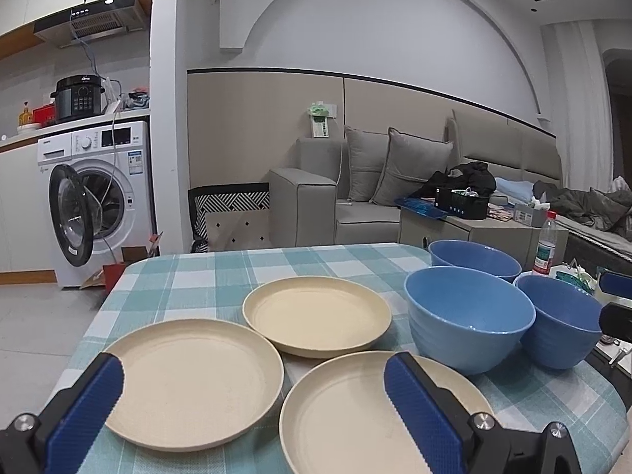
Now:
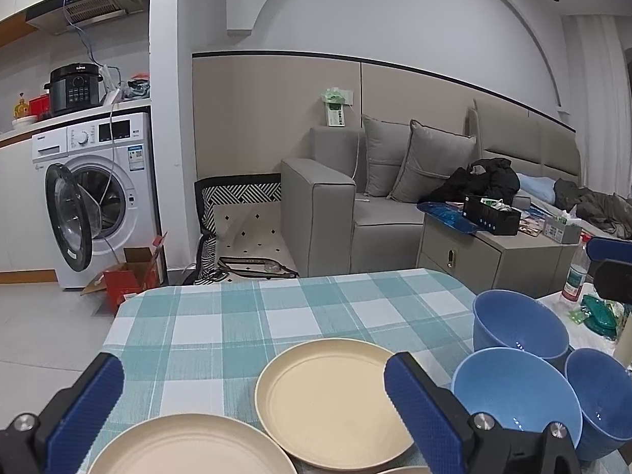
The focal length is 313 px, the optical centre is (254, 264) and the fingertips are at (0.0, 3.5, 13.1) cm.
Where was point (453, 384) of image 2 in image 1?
[410, 296]
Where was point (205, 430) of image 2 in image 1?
[198, 332]
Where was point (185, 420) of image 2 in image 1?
[183, 325]
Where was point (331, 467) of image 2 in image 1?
[308, 350]
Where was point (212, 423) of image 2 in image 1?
[205, 327]
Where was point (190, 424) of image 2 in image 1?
[187, 328]
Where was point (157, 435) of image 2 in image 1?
[158, 338]
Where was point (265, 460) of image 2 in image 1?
[251, 352]
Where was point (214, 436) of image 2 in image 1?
[208, 337]
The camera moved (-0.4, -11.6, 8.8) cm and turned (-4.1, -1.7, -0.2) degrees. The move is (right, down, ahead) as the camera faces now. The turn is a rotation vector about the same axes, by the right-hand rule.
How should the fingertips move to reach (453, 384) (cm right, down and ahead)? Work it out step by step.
Match in image 1: (410, 296)
Lens distortion: too large to triangulate
Depth by eye ≈ 23.5 cm
Right of the camera ≈ 18.8 cm
Down from the camera ≈ 11.4 cm
From the fingertips = (right, down, depth) − fingertips = (18.8, 11.4, 23.5) − (0.0, 3.5, 13.1) = (18.8, 7.9, 10.4) cm
Between the fingers? no
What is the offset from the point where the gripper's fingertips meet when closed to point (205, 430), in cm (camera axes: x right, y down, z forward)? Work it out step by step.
Match in image 1: (198, 332)
Lens distortion: too large to triangulate
Depth by eye ≈ 29.0 cm
Right of the camera ≈ -5.1 cm
Down from the camera ≈ 17.3 cm
From the fingertips = (right, down, depth) − fingertips = (-5.1, 17.3, 29.0) − (0.0, 3.5, 13.1) = (-5.1, 13.8, 15.9) cm
Between the fingers? no
